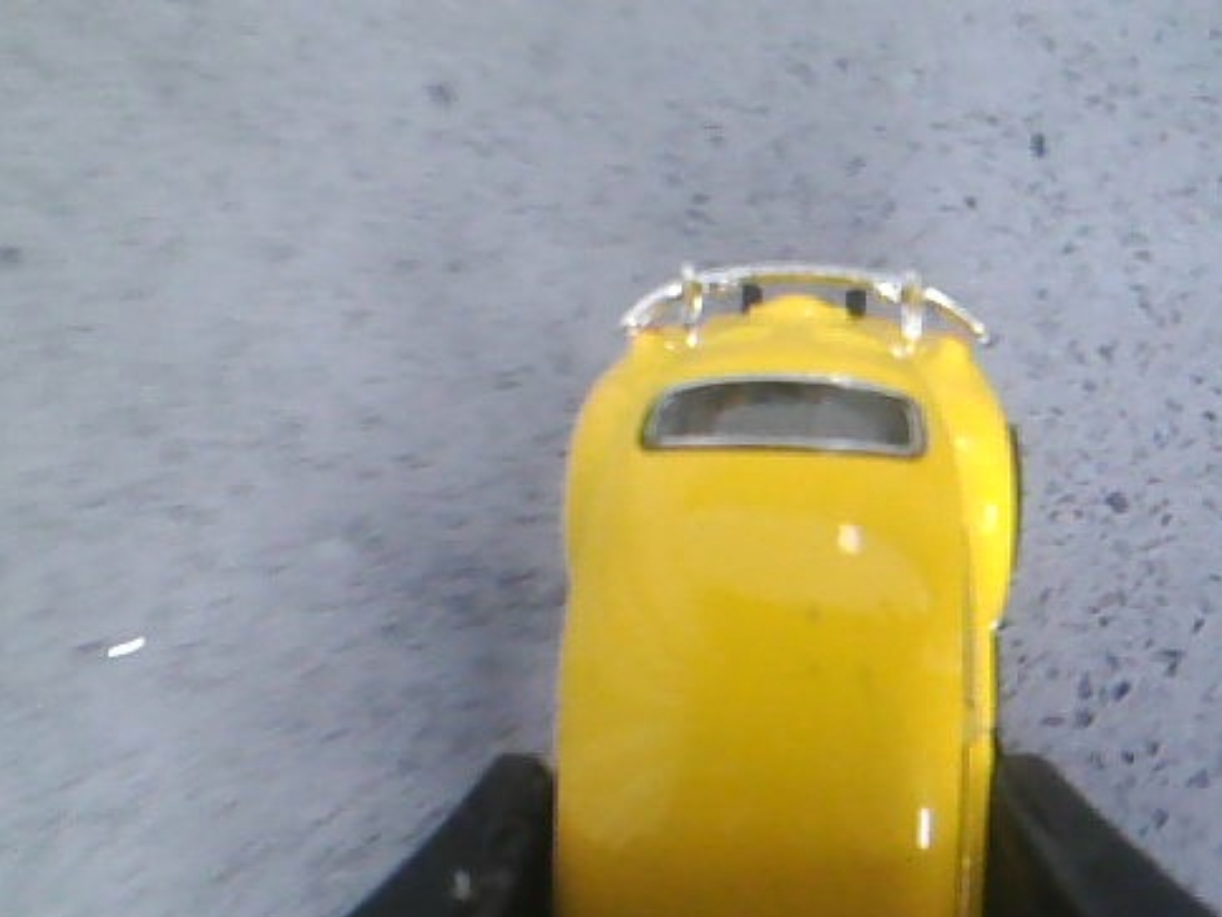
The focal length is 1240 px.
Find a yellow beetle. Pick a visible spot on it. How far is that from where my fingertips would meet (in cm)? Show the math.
Where the fingertips would meet: pixel (762, 909), depth ≈ 11.6 cm
Yellow beetle: pixel (791, 524), depth ≈ 10.4 cm
Ahead = object depth − fingertip depth = 10.4 − 11.6 = -1.2 cm
Right of the fingertips ≈ 0.2 cm
Down from the fingertips ≈ -3.6 cm
Straight-line distance = √(ahead² + right² + down²) = √((-1.2)² + 0.2² + (-3.6)²) = 3.8 cm
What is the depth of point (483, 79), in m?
0.23
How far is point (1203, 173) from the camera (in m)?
0.21
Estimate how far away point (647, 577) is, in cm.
10.3
